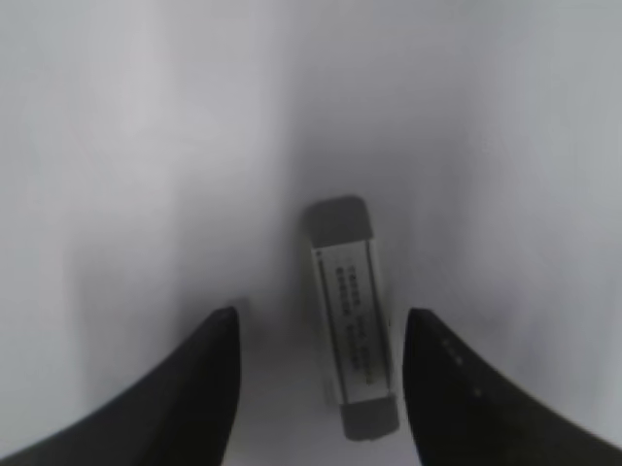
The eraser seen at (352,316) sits 4.7 inches from the camera.
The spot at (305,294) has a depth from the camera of 5.1 inches.
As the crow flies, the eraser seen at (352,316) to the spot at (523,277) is 2.0 inches.
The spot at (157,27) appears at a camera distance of 4.2 inches.
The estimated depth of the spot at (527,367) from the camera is 5.5 inches.
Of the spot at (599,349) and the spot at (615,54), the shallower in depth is the spot at (615,54).
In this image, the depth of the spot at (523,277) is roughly 5.2 inches.
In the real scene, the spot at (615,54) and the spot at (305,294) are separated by 3.8 inches, point to point.
